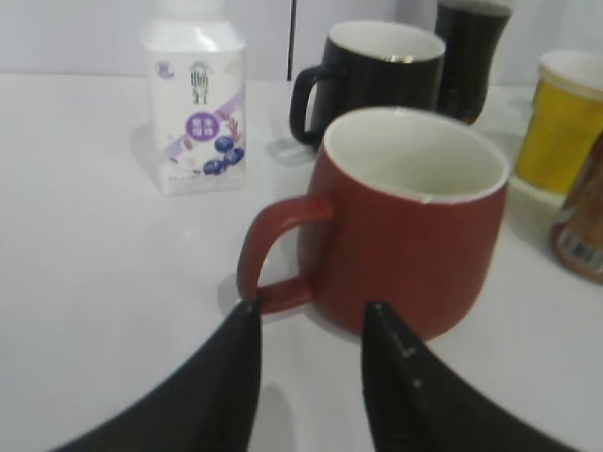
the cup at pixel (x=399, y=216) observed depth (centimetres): 17.3
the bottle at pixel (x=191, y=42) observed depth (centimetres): 24.5
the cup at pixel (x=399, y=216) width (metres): 0.090
